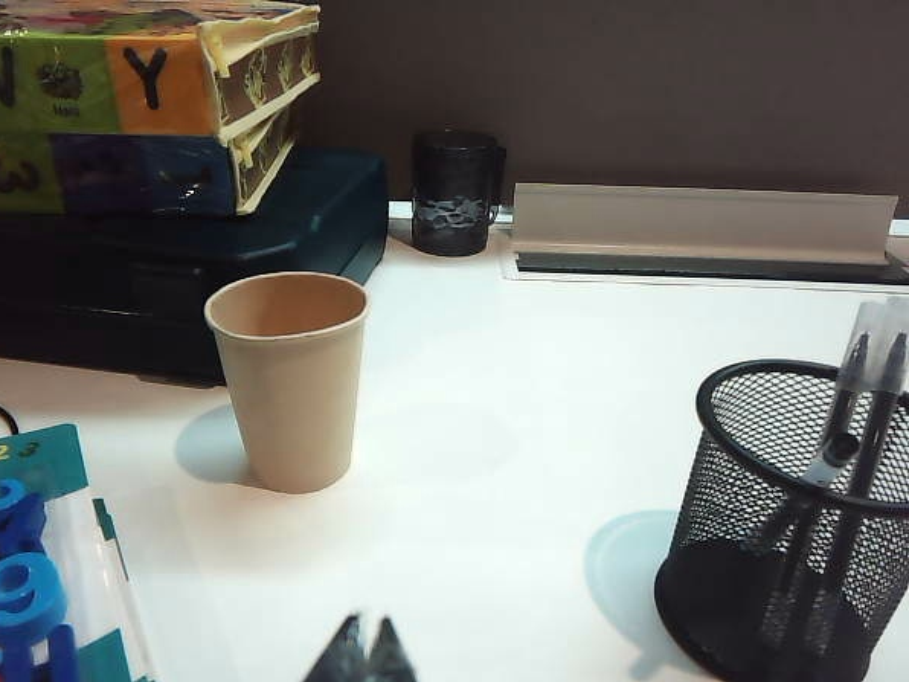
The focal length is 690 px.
1. how much further forward from the jaw tips to the plain beige cup
Roughly is fine.
8 inches
2. From the wrist camera view, how far is the pen container located at (x=781, y=580) from the fingertips? Roughly is fine.
8 inches
3. In this wrist-cam shot, is the plain beige cup on the left or the right side of the fingers?
left
